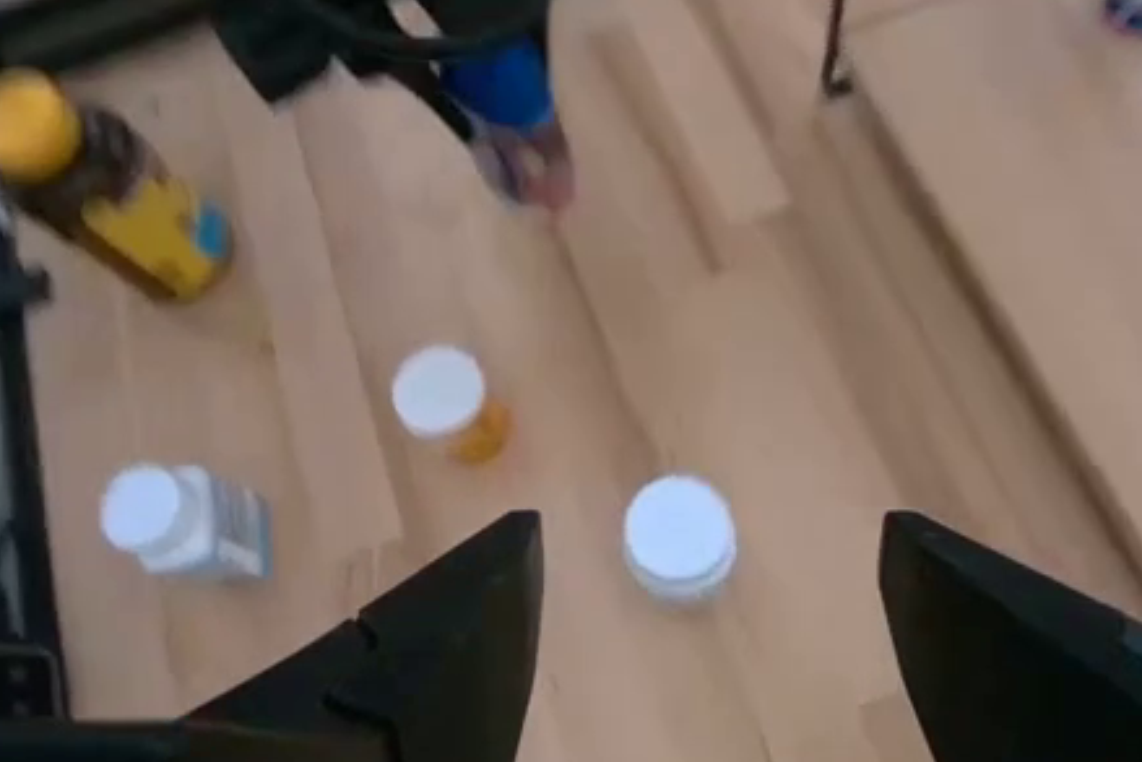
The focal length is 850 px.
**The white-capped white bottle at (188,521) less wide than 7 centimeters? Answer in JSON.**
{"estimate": true}

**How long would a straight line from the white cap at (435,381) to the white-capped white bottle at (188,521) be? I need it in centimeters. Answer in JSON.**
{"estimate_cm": 13.2}

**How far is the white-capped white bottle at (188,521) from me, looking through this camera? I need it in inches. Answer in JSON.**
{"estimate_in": 15.6}

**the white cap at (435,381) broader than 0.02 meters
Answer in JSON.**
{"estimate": true}

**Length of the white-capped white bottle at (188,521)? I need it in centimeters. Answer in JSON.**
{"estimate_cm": 8.3}

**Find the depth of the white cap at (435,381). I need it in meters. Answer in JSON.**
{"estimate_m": 0.413}

